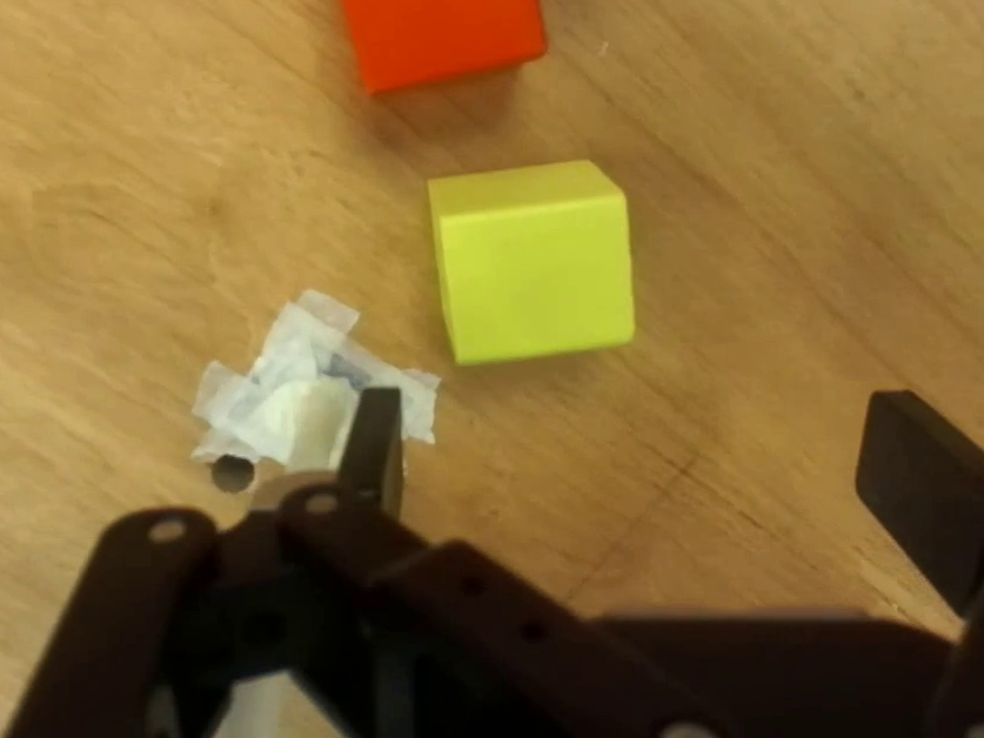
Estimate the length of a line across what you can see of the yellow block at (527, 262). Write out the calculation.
True size ≈ 3.5 cm
Opposite edges: (438, 274), (630, 250)
Size in pixels = √((630 - 438)² + (274 - 250)²) = 193 px
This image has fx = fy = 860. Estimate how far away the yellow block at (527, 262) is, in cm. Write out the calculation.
Distance = focal length × true size / size in pixels = 860 × 3.5 / 193 = 15.6 cm
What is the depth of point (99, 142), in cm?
17.0
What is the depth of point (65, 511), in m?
0.185
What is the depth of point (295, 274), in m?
0.179
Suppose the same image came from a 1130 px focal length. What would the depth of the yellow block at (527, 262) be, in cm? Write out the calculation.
Distance = focal length × true size / size in pixels = 1130 × 3.5 / 193 = 20.5 cm
